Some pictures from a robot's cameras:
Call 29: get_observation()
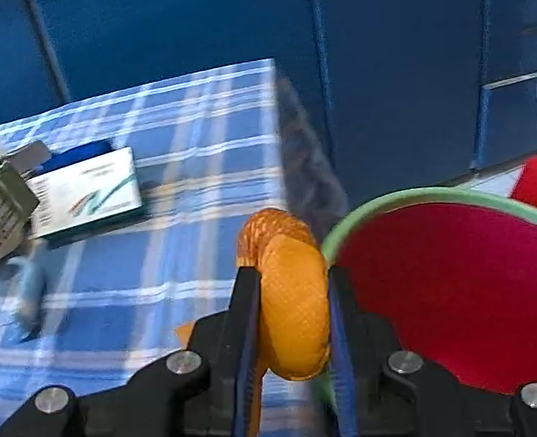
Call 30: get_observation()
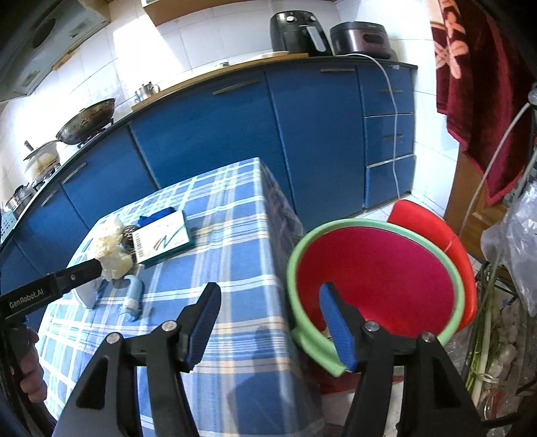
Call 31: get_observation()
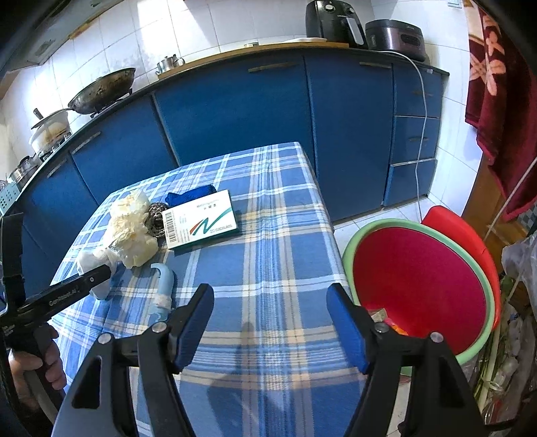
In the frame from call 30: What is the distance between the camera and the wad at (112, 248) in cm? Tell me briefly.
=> Around 22.5 centimeters.
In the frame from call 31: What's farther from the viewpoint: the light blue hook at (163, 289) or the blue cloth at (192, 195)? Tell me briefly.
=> My answer is the blue cloth.
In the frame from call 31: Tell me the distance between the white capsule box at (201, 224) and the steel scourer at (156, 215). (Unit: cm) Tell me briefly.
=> 7.4 centimeters or so.
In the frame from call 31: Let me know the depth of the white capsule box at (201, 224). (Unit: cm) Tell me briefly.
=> About 23.0 centimeters.
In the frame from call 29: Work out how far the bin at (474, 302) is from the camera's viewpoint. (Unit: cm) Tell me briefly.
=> About 41.0 centimeters from the camera.
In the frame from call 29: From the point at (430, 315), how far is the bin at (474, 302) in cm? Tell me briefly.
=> 5.0 centimeters
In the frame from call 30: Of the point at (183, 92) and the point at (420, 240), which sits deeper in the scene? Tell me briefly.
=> The point at (183, 92), by depth.
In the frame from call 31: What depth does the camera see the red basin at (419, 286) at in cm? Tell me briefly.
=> The red basin at (419, 286) sits about 31.0 centimeters away.
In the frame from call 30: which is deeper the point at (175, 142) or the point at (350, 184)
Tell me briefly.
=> The point at (350, 184) is further away.
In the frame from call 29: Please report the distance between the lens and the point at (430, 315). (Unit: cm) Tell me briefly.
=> The depth is 43.5 centimeters.
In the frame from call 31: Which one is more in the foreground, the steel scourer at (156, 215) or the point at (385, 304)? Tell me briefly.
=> the steel scourer at (156, 215)
